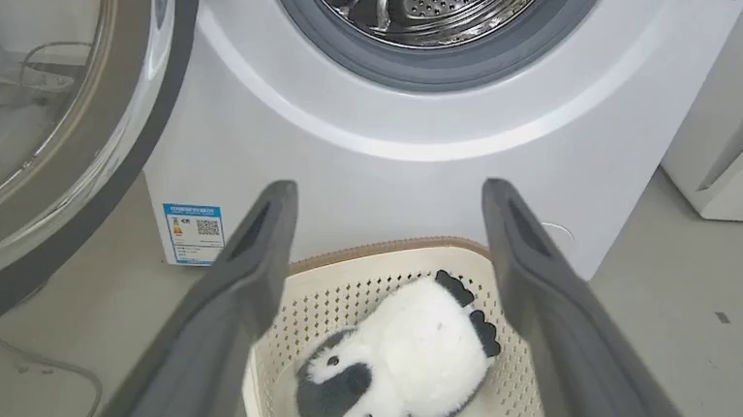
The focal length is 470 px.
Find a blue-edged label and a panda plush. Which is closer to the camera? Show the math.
Blue-edged label: at (194, 220), depth ≈ 59.5 cm
Panda plush: at (391, 374), depth ≈ 47.6 cm
Compare the depths: 47.6 < 59.5
Closer to the camera: panda plush
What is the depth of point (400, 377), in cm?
47.5
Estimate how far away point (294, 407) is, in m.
0.507
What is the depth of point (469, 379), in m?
0.494
